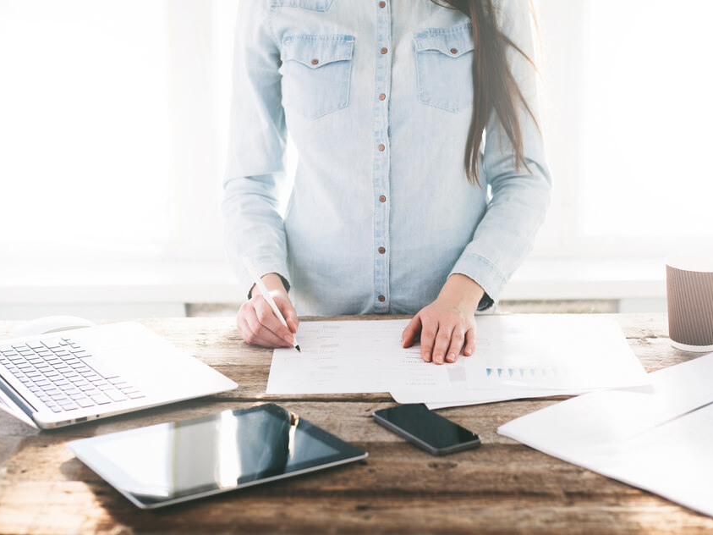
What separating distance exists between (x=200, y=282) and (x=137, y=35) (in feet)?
2.62

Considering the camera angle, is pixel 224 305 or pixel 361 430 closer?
pixel 361 430

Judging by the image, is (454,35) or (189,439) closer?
(189,439)

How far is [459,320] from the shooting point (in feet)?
3.36

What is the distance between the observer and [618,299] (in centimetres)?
205

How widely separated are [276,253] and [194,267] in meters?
1.06

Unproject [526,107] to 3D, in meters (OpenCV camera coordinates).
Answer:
(0.30, -0.28, 1.25)

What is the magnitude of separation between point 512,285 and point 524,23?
94 cm

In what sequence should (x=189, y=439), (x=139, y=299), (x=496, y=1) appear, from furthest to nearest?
(x=139, y=299), (x=496, y=1), (x=189, y=439)

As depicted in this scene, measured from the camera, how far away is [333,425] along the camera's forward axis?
30.6 inches

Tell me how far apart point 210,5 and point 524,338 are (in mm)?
1565

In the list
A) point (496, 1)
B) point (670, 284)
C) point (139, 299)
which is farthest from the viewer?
point (139, 299)

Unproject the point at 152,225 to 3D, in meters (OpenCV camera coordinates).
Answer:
(-0.66, -0.14, 2.30)

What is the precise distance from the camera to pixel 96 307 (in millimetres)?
2109

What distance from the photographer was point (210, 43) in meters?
2.15

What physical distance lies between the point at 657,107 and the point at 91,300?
1812 millimetres

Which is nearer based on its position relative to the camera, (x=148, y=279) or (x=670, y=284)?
(x=670, y=284)

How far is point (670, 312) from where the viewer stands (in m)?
1.03

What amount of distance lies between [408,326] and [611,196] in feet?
4.70

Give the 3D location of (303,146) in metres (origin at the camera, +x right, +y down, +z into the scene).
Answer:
(-0.10, -0.22, 1.30)

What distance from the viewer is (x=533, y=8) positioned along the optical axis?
4.20 feet

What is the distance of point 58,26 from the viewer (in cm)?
220

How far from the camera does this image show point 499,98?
4.05 ft
